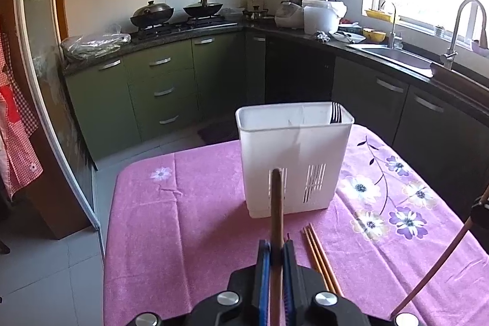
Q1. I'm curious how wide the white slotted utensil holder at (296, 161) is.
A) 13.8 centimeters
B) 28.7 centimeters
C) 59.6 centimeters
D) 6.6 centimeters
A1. A

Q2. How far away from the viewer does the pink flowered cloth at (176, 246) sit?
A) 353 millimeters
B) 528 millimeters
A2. A

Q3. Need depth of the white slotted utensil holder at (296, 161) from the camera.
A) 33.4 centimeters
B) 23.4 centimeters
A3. A

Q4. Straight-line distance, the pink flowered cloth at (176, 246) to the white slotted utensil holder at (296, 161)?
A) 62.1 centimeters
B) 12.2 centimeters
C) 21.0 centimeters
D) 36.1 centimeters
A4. C

